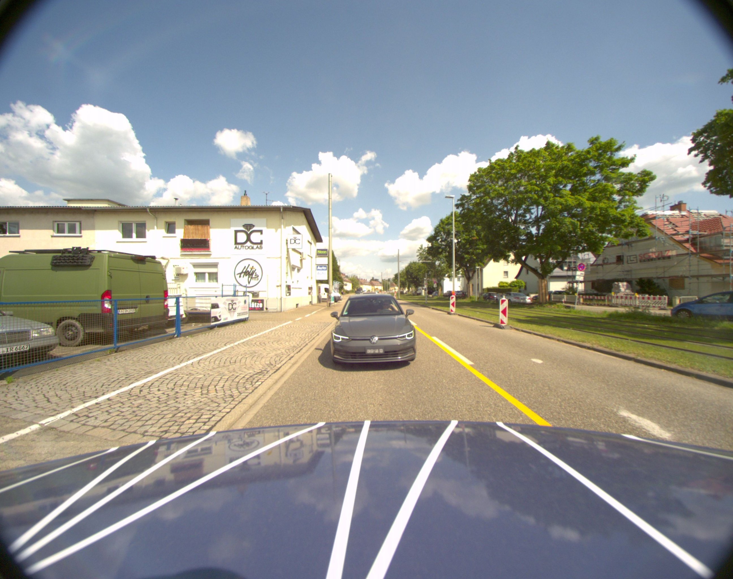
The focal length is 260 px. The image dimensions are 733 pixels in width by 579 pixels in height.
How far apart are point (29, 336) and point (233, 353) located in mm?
3407

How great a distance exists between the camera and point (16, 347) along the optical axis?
4.75 metres

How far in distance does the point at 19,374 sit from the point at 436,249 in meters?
38.9

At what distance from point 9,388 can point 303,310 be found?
15.3 metres

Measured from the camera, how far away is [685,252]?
23.7 m

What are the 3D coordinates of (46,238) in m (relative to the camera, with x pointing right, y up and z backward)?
(-22.41, 3.77, -17.93)

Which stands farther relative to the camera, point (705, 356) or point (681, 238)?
point (681, 238)

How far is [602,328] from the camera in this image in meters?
11.1

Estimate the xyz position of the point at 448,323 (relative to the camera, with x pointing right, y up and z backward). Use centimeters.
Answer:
(401, -152, -1278)

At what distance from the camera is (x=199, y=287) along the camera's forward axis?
1798cm

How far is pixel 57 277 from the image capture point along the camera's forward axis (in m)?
6.66

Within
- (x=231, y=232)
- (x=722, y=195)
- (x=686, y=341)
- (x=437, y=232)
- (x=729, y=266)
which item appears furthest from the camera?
(x=437, y=232)

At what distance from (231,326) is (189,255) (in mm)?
9726

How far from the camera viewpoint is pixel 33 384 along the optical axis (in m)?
4.48

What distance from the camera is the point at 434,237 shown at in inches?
1583

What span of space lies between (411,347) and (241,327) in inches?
349

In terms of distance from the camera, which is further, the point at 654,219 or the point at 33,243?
the point at 654,219

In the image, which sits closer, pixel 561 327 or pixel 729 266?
pixel 561 327

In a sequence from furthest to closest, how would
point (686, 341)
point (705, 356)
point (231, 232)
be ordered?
point (231, 232)
point (686, 341)
point (705, 356)

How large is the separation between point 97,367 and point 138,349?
1.66 m

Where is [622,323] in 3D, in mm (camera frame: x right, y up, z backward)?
(12287, -1523, -12422)

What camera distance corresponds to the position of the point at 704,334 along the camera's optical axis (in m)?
9.50

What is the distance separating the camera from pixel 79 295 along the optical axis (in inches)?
260
